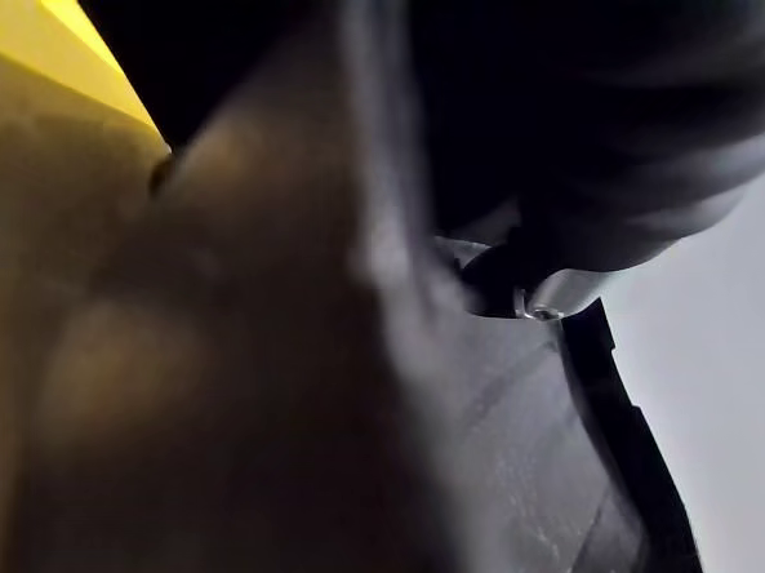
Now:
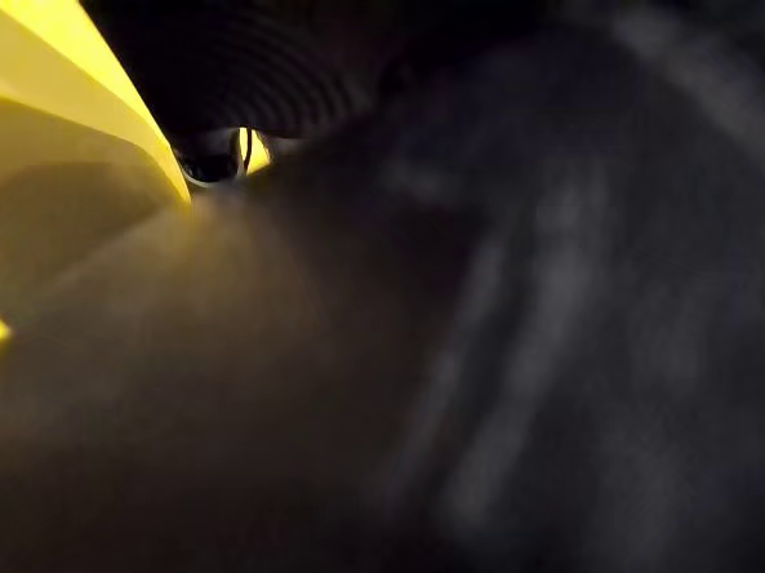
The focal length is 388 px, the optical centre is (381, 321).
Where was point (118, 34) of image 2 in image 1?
on the gripper
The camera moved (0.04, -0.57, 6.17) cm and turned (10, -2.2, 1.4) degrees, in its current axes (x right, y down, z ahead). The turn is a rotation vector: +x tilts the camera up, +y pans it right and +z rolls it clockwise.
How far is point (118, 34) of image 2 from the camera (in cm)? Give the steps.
Match in image 1: it moves with the camera, so can't triangulate
Depth ≈ 4.7 cm
